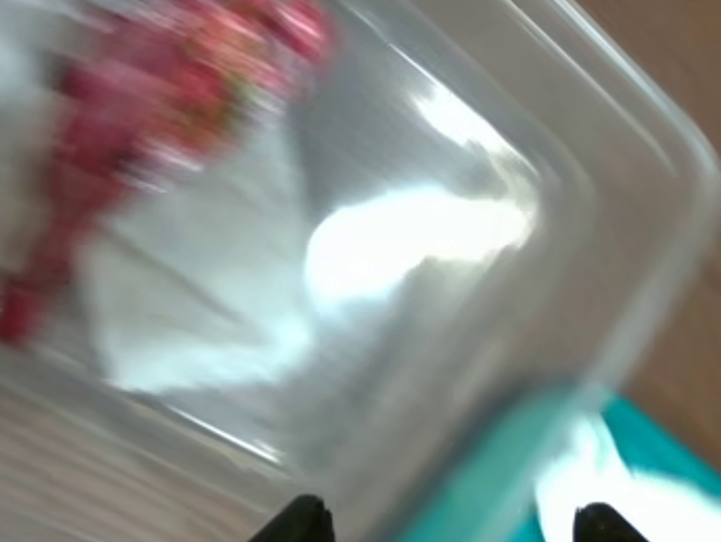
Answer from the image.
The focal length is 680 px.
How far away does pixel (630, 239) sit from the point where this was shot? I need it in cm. ~29 cm
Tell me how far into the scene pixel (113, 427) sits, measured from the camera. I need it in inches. ~11 in
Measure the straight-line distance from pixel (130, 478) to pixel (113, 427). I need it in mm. ~22 mm
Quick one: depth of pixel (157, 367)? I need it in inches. ~10 in
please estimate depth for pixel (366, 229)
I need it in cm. ~27 cm
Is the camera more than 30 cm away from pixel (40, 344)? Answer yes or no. no
